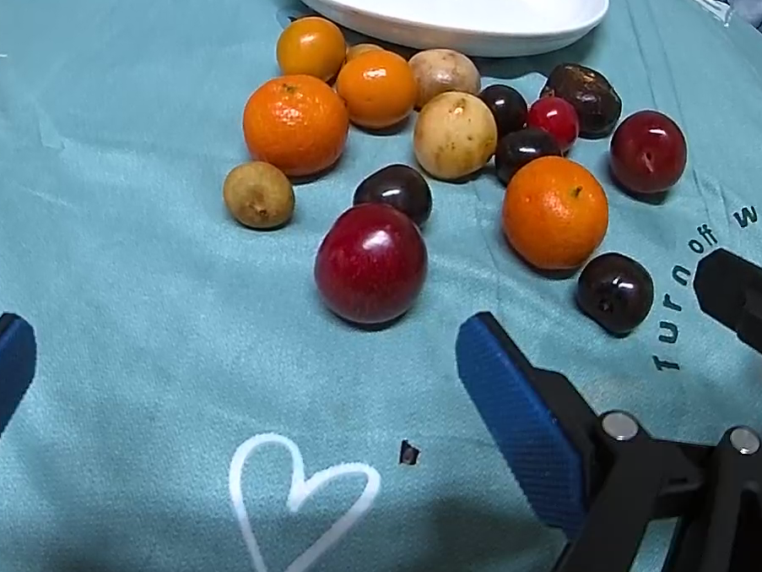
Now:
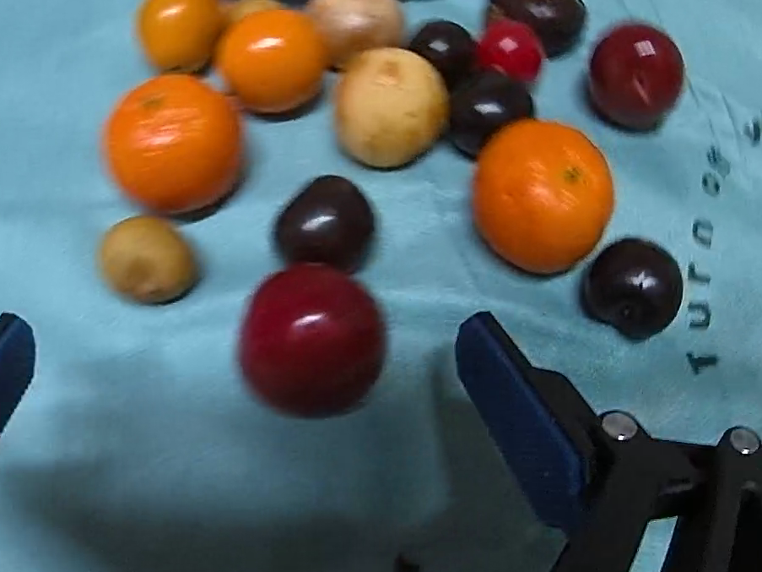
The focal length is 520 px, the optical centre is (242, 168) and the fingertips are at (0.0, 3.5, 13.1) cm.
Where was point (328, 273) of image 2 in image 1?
[396, 213]
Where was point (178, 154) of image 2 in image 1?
[302, 124]
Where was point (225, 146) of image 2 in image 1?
[335, 131]
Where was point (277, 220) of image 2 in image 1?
[360, 187]
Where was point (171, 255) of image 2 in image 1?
[281, 191]
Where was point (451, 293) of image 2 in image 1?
[476, 267]
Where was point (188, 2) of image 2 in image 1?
[322, 34]
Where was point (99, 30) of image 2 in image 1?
[239, 46]
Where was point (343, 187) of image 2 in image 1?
[413, 174]
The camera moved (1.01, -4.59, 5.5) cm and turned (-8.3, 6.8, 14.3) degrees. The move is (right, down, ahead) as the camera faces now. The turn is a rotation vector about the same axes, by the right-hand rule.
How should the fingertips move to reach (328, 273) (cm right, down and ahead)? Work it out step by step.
Same point in image 1: (396, 213)
Lens distortion: small
Without the rotation = (396, 213) rotated by (8.3, -6.8, -14.3) degrees = (329, 107)
Disparity in y = 107 - 273 = -166 px
Pixels from centre = 107 - 168 = -61 px
Depth = (focal length * move down - pixels from centre * move ahead) / disparity = (520 * (-4.59) - (-61) * 5.5) / (-166) = (-2386.8 - (-335.5)) / (-166) = -2051.3 / (-166) = 12.4 cm
Right of the camera = (x - centre x) * depth / focal length = (328 - 242) * 12.4 / 520 = 2.1 cm
Down from the camera = (y - centre y) * depth / focal length = (273 - 168) * 12.4 / 520 = 2.5 cm
Offset = (right, down, depth) - fingertips = (2.1, 2.5, 12.4) - (0.0, 3.5, 13.1) = (2.1, -1.0, -0.7) cm
Would closing now pinch that exact spot? maybe
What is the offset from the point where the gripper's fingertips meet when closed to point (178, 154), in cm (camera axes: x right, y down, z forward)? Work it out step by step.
Same point in image 1: (302, 124)
Lens distortion: small
Without the rotation = (302, 124) rotated by (8.3, -6.8, -14.3) degrees = (219, 42)
Disparity in y = 42 - 154 = -112 px
Pixels from centre = 42 - 168 = -126 px
Depth = (focal length * move down - pixels from centre * move ahead) / disparity = (520 * (-4.59) - (-126) * 5.5) / (-112) = (-2386.8 - (-693)) / (-112) = -1693.8 / (-112) = 15.1 cm
Right of the camera = (x - centre x) * depth / focal length = (178 - 242) * 15.1 / 520 = -1.9 cm
Down from the camera = (y - centre y) * depth / focal length = (154 - 168) * 15.1 / 520 = -0.4 cm
Offset = (right, down, depth) - fingertips = (-1.9, -0.4, 15.1) - (0.0, 3.5, 13.1) = (-1.9, -3.9, 2.0) cm
Would closing now pinch that exact spot? no
